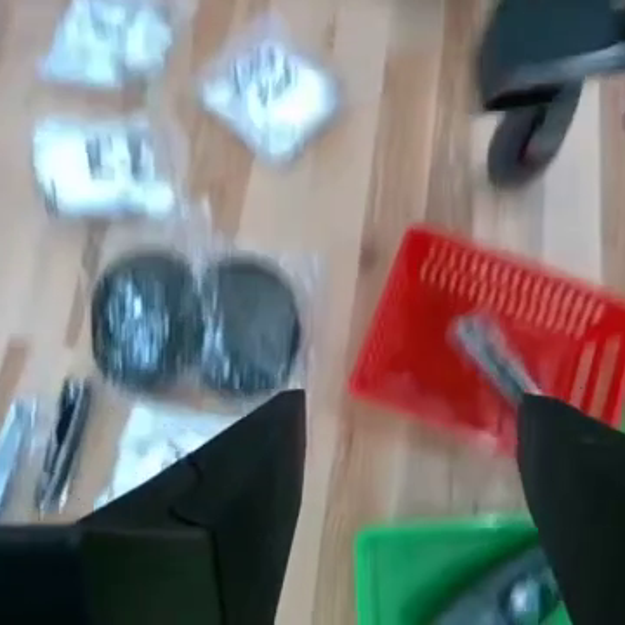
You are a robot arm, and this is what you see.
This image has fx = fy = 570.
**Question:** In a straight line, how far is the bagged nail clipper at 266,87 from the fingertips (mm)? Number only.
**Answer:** 368

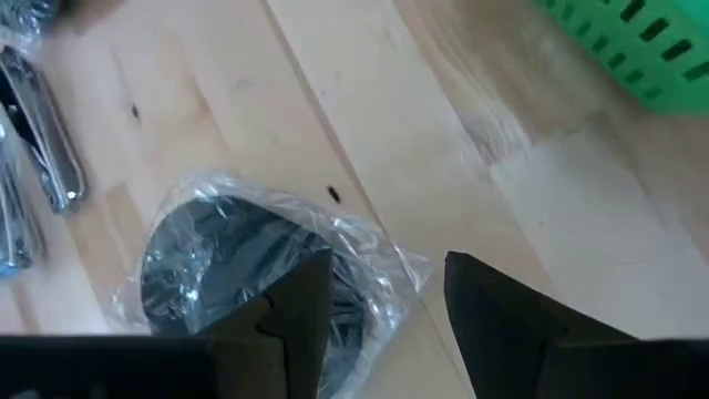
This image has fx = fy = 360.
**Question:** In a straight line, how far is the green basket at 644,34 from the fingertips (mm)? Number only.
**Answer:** 90

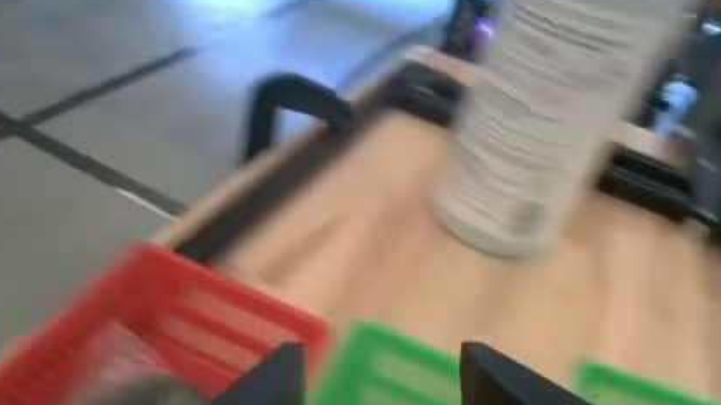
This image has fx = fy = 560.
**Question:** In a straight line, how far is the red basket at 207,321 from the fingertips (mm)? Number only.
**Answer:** 205

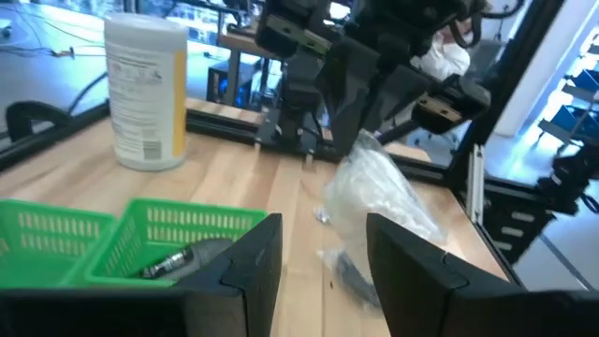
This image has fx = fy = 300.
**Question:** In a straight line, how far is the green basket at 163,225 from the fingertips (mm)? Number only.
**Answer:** 298

